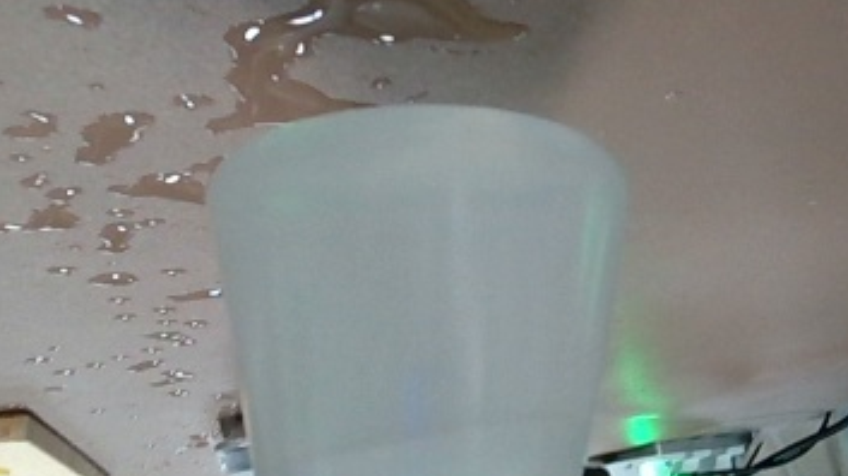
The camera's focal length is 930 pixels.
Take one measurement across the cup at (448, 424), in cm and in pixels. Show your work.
Real span ≈ 5.1 cm
Endpoints: (248, 424), (589, 424)
Apparent span = 589 − 248 = 341 px
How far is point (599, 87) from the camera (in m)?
0.24
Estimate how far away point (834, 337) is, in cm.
65.6
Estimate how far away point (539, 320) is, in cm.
13.2
